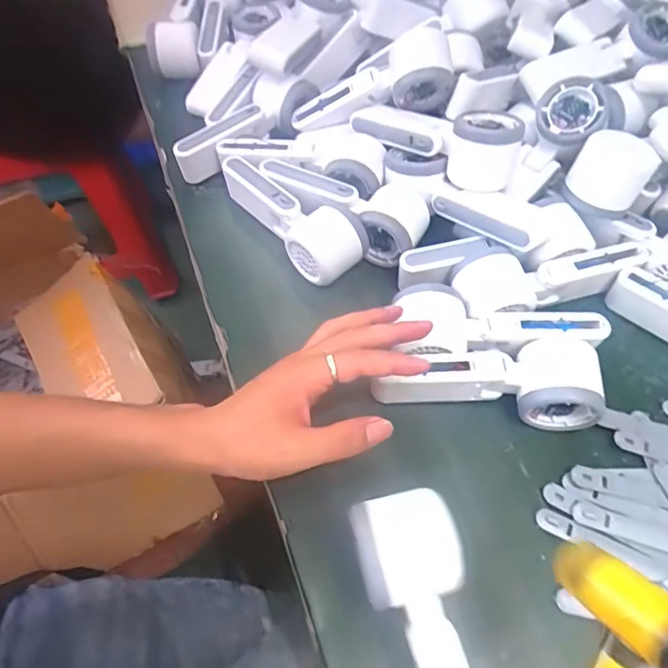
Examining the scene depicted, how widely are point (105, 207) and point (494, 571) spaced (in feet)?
3.11

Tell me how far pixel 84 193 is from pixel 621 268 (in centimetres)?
89.7

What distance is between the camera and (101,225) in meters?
1.03

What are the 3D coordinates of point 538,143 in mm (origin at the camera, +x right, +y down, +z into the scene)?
(185, -172, 460)

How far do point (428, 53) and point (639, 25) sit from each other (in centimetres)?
20.9

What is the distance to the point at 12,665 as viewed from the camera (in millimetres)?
375

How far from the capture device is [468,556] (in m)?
0.38

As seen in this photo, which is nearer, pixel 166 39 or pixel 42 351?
pixel 166 39

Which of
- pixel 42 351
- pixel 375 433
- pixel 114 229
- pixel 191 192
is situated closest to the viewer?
pixel 375 433

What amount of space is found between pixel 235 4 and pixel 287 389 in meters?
0.50

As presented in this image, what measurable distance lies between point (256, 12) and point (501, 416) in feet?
1.65

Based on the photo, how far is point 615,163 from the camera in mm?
428

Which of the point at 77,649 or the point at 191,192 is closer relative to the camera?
the point at 77,649

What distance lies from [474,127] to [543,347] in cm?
19.4

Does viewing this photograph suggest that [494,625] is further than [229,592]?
No

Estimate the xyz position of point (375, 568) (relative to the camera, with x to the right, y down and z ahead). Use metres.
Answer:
(0.024, 0.137, 0.297)

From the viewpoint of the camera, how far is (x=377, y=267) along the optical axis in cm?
47.1

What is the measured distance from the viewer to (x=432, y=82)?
0.47 meters

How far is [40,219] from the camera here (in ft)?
2.18

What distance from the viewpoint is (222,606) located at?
471mm

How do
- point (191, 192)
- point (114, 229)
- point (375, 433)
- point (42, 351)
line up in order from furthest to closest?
point (114, 229) → point (42, 351) → point (191, 192) → point (375, 433)

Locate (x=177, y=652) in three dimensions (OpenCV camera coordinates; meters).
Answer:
(-0.130, 0.264, 0.421)

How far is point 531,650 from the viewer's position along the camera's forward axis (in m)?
0.33
